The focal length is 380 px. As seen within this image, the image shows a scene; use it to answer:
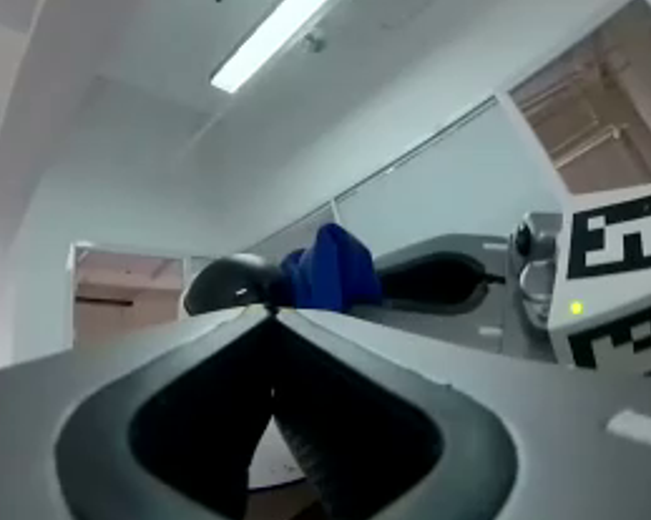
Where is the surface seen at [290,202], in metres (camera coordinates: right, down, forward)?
(-0.278, -0.453, 3.023)

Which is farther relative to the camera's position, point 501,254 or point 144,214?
point 144,214

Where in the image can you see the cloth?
(338,262)

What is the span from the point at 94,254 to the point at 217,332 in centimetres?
316.9

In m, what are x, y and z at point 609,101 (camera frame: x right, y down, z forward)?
(2.176, -1.012, 2.388)

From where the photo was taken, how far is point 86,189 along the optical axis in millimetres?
2613

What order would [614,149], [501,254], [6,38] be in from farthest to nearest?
[614,149] → [6,38] → [501,254]

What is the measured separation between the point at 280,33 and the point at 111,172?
1884 mm

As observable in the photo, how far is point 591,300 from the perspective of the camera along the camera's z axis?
0.160 metres

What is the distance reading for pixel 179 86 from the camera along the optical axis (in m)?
2.921

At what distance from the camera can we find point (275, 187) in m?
3.122

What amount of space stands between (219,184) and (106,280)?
144.0 centimetres

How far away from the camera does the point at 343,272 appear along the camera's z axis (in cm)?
21.3

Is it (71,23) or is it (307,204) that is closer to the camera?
(71,23)

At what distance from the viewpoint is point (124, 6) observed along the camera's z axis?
690 millimetres

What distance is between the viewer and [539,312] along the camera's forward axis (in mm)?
193

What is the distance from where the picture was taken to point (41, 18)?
2.086 ft

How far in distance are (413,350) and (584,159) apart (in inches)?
125.57
